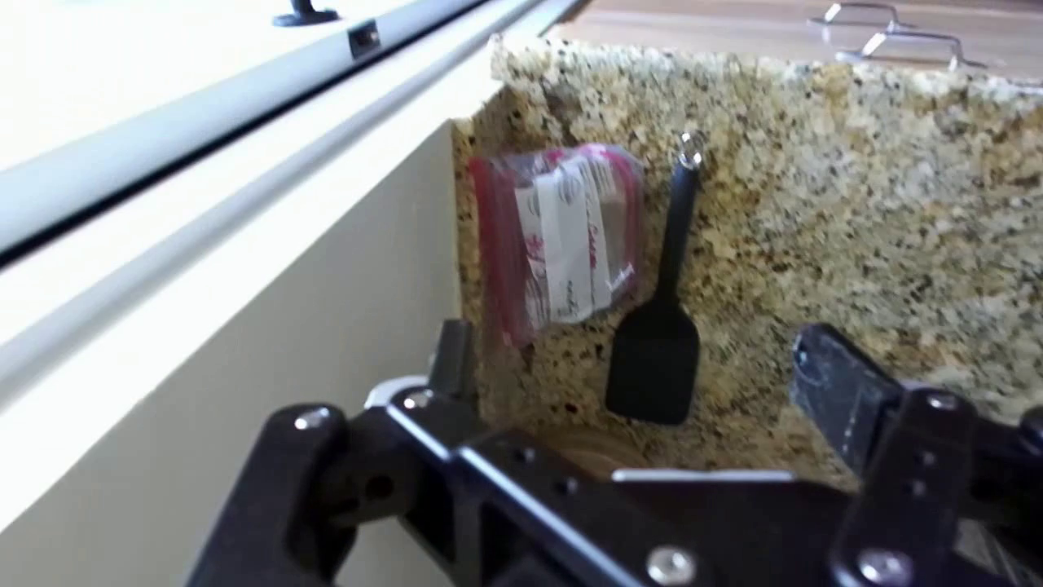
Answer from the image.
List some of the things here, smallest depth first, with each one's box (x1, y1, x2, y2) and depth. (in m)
1. clear plastic bag: [469, 143, 644, 346]; 0.544 m
2. black spatula: [605, 133, 702, 425]; 0.687 m

